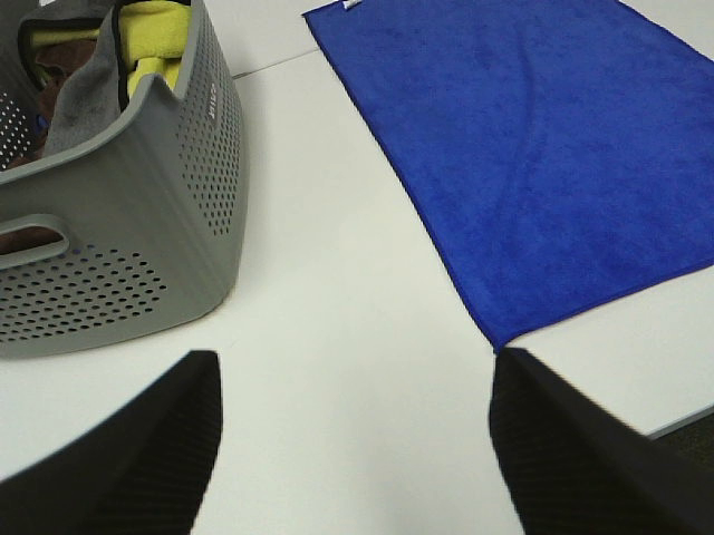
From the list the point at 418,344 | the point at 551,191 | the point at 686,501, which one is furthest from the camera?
the point at 551,191

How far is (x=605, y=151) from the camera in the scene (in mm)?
495

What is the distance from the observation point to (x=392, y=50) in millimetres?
669

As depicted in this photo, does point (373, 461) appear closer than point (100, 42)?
Yes

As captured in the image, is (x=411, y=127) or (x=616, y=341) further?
(x=411, y=127)

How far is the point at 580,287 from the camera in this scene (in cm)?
41.1

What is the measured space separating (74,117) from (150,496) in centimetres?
50.9

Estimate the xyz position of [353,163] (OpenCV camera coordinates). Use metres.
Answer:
(-0.002, -0.081, 0.555)

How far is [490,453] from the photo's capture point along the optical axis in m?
0.35

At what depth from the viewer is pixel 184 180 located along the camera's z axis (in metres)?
0.40

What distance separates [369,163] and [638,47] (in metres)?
0.31

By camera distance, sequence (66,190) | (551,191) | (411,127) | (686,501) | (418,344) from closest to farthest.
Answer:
(686,501) < (66,190) < (418,344) < (551,191) < (411,127)

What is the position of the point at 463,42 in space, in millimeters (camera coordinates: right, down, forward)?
(127, -235, 648)

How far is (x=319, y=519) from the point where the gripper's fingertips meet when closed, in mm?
265

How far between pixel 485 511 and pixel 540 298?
15.6 cm

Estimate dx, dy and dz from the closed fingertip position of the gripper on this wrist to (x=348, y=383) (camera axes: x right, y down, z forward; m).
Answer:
(-0.004, 0.070, 0.278)

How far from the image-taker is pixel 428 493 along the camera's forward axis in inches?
13.45

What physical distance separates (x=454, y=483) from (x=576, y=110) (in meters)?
0.37

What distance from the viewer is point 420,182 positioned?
0.52 meters

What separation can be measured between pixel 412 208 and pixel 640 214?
18.5 centimetres

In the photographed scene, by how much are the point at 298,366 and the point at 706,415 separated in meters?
0.27

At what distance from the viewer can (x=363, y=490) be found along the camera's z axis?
350 millimetres

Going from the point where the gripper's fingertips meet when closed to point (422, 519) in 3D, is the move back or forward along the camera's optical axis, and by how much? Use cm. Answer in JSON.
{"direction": "forward", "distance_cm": 21.2}

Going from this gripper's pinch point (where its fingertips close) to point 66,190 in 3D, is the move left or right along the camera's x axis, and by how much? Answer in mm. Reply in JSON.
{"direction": "left", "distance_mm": 172}

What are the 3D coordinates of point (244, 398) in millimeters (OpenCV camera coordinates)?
(-81, 115, 408)

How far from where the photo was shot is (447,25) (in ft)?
2.23
